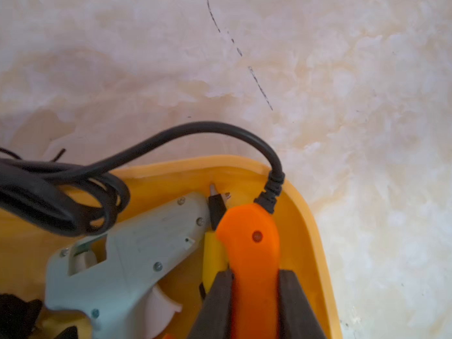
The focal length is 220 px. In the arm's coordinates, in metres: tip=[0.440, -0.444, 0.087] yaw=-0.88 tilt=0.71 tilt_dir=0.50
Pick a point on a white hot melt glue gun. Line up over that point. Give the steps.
White hot melt glue gun: pixel (103, 283)
Going straight down, the gripper lands at: (254, 282)
Gap right in the image ~ -0.077 m
Gap up in the image ~ -0.007 m
Image right, in the arm's axes = (cos(yaw), sin(yaw)) = (cos(-0.88), sin(-0.88)) = (0.637, -0.771)
Image up, in the arm's axes = (-sin(yaw), cos(yaw)) = (0.771, 0.637)
Move = gap right * image right + gap up * image up = -0.077 * (0.637, -0.771) + (-0.007) * (0.771, 0.637) = (-0.054, 0.055) m
New position = tip + move = (0.440, -0.444) + (-0.054, 0.055) = (0.386, -0.389) m
Length of the move = sqrt((-0.054)**2 + 0.055**2) = 0.077 m
Lined up already (within 0.02 m)? 0.077 >= 0.02, so no
